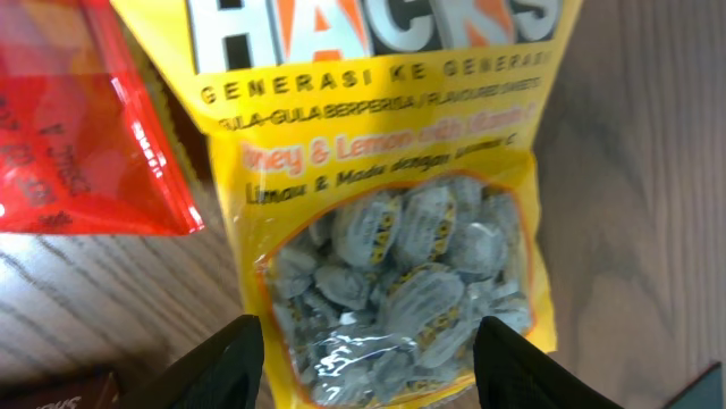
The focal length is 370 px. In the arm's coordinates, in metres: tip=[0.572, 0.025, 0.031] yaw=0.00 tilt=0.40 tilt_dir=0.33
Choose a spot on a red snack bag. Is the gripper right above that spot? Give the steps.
Red snack bag: pixel (92, 177)
Going straight down, the gripper lands at: (348, 312)
Gap right in the picture ≈ -0.053 m
Gap up in the picture ≈ 0.044 m
Picture right, in the arm's axes = (cos(yaw), sin(yaw)) = (cos(0.00), sin(0.00)) = (1.000, 0.000)
Picture up, in the arm's axes = (-sin(yaw), cos(yaw)) = (0.000, 1.000)
Move = gap right × picture right + gap up × picture up = -0.053 × (1.000, 0.000) + 0.044 × (0.000, 1.000) = (-0.053, 0.044) m
New position = tip + move = (0.572, 0.025) + (-0.053, 0.044) = (0.519, 0.069) m
Distance to move = √((-0.053)² + 0.044²) = 0.069 m
Lined up (within 0.02 m)? 0.069 ≥ 0.02, so no
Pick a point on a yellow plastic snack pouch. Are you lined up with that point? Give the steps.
Yellow plastic snack pouch: pixel (364, 101)
Going straight down, the gripper lands at: (348, 312)
Gap right in the picture ≈ 0.002 m
Gap up in the picture ≈ 0.058 m
Picture right, in the arm's axes = (cos(yaw), sin(yaw)) = (cos(0.00), sin(0.00)) = (1.000, 0.000)
Picture up, in the arm's axes = (-sin(yaw), cos(yaw)) = (0.000, 1.000)
Move = gap right × picture right + gap up × picture up = 0.002 × (1.000, 0.000) + 0.058 × (0.000, 1.000) = (0.002, 0.058) m
New position = tip + move = (0.572, 0.025) + (0.002, 0.058) = (0.574, 0.083) m
Distance to move = √(0.002² + 0.058²) = 0.058 m
Lined up (within 0.02 m)? 0.058 ≥ 0.02, so no
